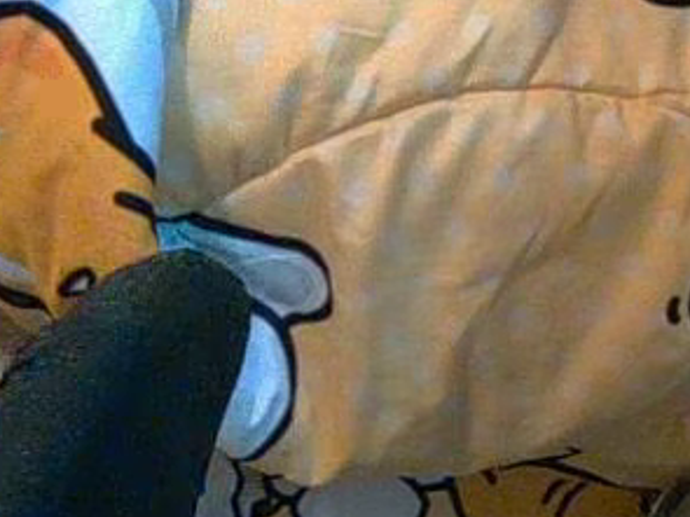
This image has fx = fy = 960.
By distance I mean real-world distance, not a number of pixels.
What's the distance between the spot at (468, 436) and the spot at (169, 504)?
392 mm
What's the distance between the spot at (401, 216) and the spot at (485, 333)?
71 mm
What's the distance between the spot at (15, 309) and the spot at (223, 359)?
345 mm
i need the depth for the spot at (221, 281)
100 mm
